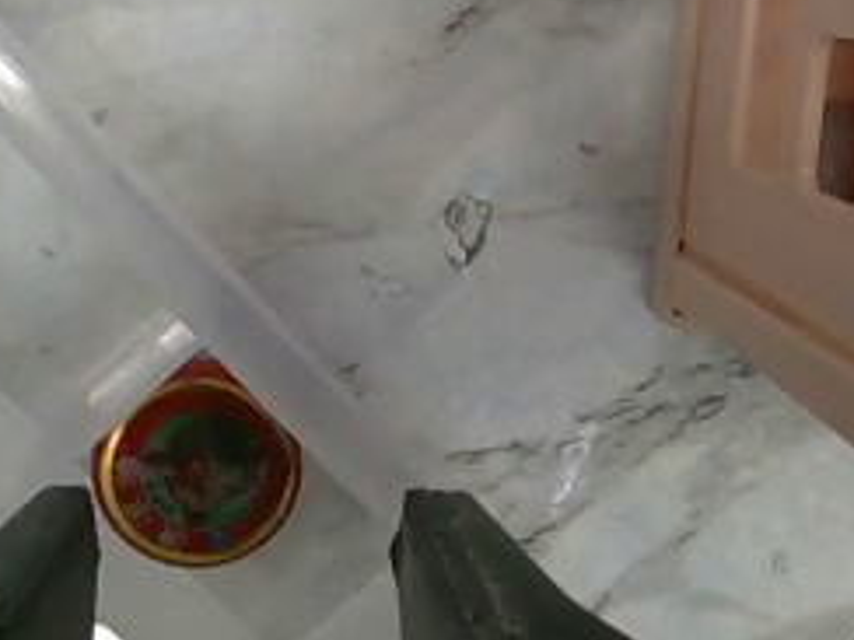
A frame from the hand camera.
- the small round tin seen at column 194, row 473 - width (cm): 2.3
- camera depth of the small round tin seen at column 194, row 473 (cm): 16.7
